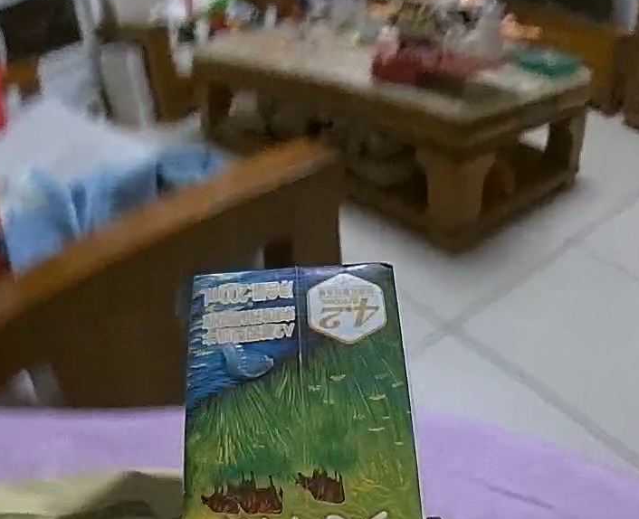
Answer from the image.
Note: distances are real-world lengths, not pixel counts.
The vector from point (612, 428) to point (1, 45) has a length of 11.9 feet.
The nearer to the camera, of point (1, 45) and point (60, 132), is point (60, 132).
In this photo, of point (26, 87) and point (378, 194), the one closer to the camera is point (378, 194).
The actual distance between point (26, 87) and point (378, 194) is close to 6.6 feet.
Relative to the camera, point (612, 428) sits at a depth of 3.7 feet.
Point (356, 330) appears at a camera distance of 0.4 feet.
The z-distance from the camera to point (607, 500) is 0.7 feet.
